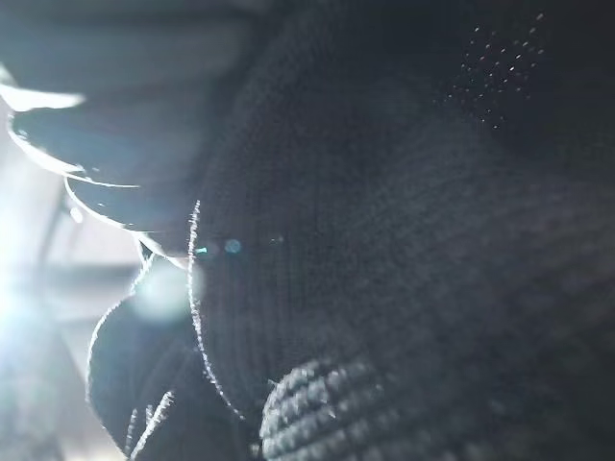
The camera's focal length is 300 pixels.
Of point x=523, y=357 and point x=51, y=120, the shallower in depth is point x=523, y=357.
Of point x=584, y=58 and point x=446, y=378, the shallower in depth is point x=446, y=378.
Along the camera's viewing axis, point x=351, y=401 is 0.047 m out.
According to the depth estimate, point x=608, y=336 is 0.035 m from the camera.
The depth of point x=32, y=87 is 0.051 m.
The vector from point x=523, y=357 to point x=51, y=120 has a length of 0.082 m.
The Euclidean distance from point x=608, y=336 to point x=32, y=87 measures 0.091 m.
